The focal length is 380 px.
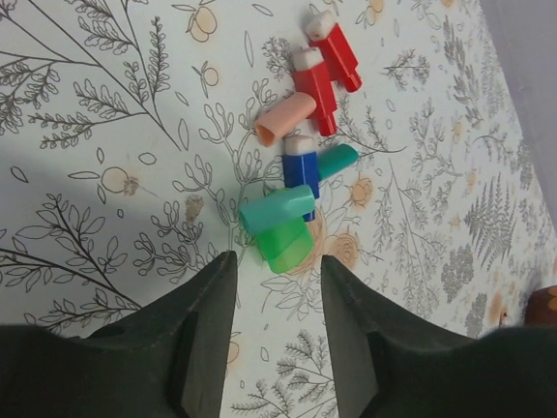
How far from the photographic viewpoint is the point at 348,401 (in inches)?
3.39

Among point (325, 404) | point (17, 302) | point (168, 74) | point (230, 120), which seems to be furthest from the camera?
point (325, 404)

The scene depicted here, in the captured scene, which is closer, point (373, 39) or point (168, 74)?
point (168, 74)

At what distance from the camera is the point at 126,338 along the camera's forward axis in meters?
0.068

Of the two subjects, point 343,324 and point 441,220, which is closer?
point 343,324

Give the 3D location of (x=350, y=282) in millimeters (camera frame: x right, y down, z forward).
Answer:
(21, 21, 110)

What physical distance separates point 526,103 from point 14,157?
442 millimetres

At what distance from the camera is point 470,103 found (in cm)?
31.2

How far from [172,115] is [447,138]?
0.750ft

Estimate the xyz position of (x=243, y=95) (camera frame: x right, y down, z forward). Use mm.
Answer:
(-15, -48, 161)

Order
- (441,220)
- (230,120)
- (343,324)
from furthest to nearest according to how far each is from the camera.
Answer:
(441,220) → (230,120) → (343,324)

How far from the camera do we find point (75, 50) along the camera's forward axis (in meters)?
0.117

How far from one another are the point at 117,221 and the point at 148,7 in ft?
0.243

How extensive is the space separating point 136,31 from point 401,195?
0.192 meters

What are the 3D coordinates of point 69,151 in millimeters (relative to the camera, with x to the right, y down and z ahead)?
(-66, -18, 119)

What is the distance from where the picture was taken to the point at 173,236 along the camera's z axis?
0.484 feet

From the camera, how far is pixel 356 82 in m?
0.193

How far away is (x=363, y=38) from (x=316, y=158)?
81 millimetres

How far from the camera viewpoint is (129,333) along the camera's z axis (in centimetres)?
7.2

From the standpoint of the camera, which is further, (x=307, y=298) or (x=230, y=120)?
(x=307, y=298)

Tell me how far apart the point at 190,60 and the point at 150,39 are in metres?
0.016

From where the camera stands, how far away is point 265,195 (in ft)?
0.578

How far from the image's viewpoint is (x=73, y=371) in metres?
0.039
